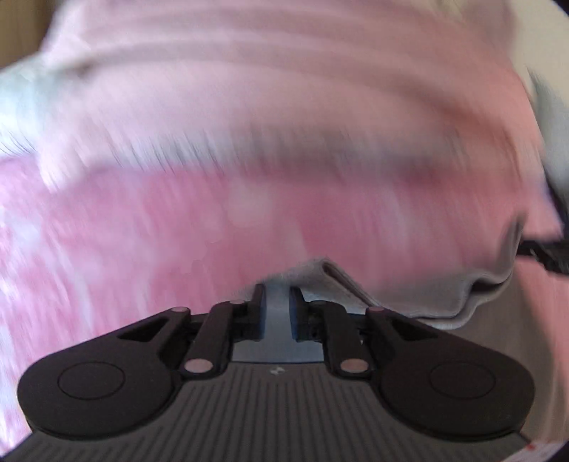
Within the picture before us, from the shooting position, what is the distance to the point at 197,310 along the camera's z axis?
7.40 inches

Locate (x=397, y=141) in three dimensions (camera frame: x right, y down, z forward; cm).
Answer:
(15.7, -11.1, 31.0)

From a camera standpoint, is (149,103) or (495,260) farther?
(495,260)

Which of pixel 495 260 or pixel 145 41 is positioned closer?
pixel 145 41

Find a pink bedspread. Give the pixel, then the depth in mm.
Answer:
[178,227], 235 mm

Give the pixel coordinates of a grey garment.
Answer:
[420, 299]

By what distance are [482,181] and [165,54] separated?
552 mm

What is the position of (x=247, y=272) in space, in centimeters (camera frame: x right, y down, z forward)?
(-2.4, 3.7, 21.7)

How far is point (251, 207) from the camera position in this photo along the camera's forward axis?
10.44 inches

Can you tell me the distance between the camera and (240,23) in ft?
0.663

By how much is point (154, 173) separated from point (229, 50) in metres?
0.157

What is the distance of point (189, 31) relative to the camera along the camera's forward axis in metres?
0.198

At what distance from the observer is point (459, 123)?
31.0 cm

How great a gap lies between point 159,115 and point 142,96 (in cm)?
2.8

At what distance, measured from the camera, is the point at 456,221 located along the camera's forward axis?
0.306 m

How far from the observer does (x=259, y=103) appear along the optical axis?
25.4 cm

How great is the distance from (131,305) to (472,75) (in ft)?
1.540

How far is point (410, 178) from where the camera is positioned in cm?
34.9

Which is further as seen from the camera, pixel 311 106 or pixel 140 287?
pixel 311 106
